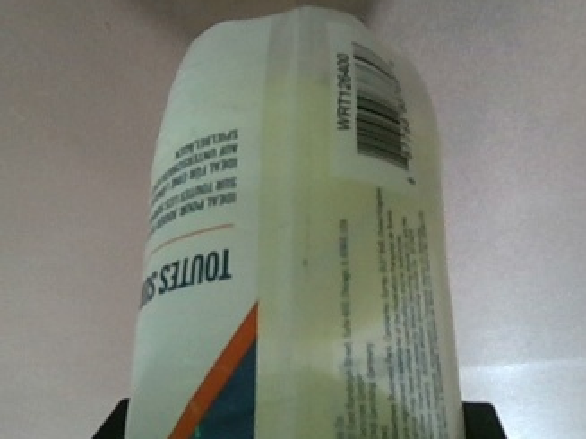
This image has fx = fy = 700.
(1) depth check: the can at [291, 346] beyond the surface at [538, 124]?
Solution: no
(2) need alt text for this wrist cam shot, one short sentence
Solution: Close-up of a clear plastic container with a printed label and barcode against a plain pale background.
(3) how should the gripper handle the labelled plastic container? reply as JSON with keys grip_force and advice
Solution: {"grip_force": "light to moderate", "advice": "Close evenly on both sides and avoid squeezing hard, since the plastic wall could dent."}
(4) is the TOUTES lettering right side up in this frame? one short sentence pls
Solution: No, it's upside down.
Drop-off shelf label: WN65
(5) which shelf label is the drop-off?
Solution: WN65
